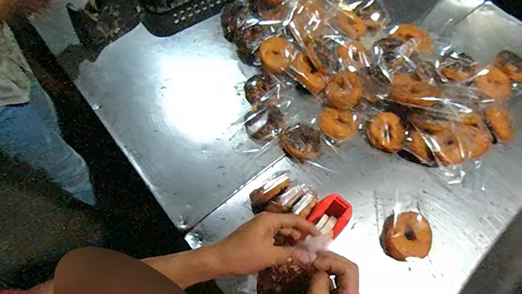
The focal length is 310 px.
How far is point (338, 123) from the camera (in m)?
0.776
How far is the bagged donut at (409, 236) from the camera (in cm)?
67.6
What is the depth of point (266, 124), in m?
0.765
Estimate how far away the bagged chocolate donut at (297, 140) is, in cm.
76.8
